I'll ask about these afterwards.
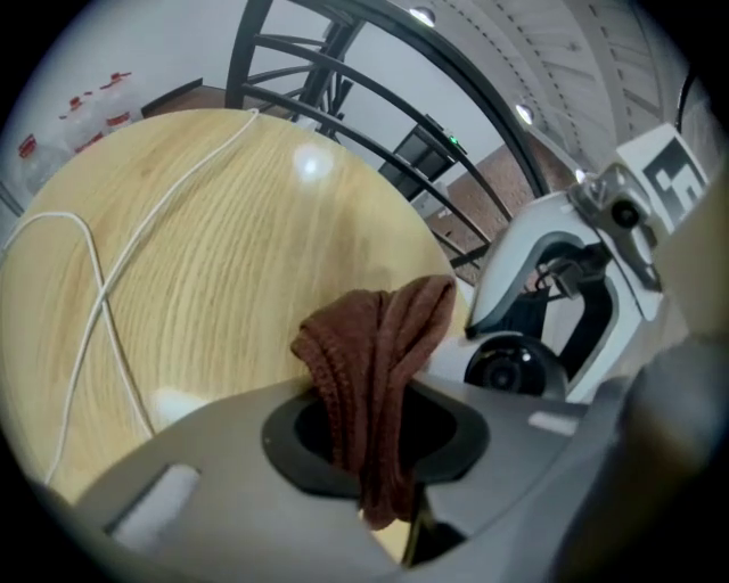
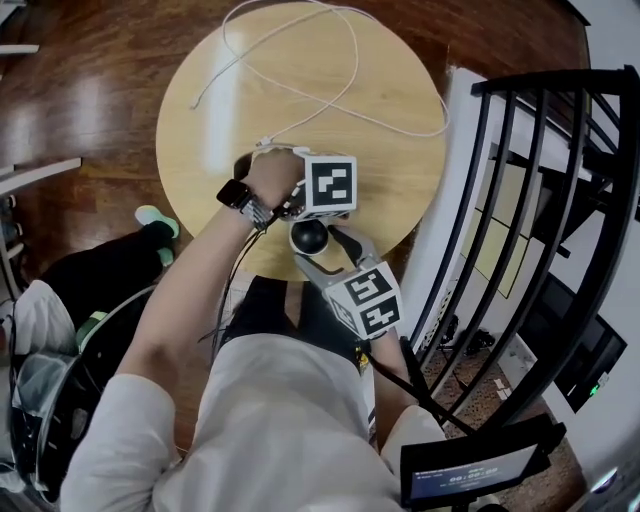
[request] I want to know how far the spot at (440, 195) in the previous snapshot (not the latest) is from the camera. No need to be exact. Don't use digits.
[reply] sixty-three centimetres
